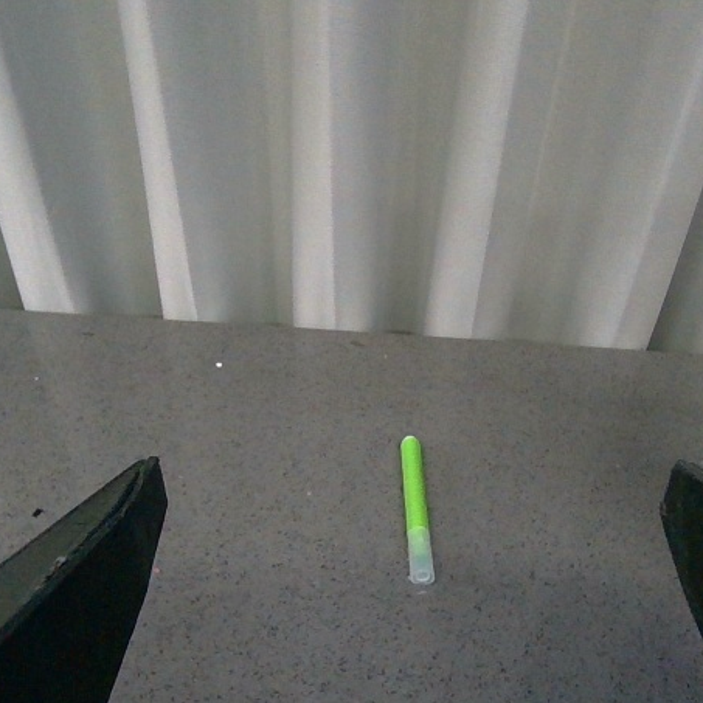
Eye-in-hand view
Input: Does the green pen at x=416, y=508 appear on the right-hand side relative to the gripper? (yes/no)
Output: Yes.
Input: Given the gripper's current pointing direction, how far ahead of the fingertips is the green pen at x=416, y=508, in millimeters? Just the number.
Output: 255
